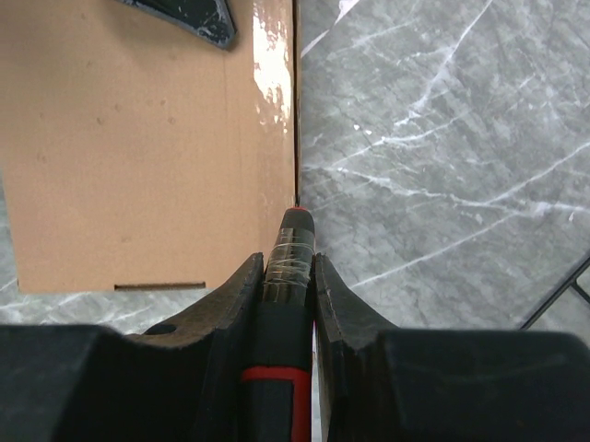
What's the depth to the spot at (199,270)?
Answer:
around 237 millimeters
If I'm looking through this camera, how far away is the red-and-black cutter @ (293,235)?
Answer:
around 154 millimeters
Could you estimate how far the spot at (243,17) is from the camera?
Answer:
around 210 millimeters
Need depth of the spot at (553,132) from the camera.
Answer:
around 301 millimeters
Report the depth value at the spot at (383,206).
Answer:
around 303 millimeters
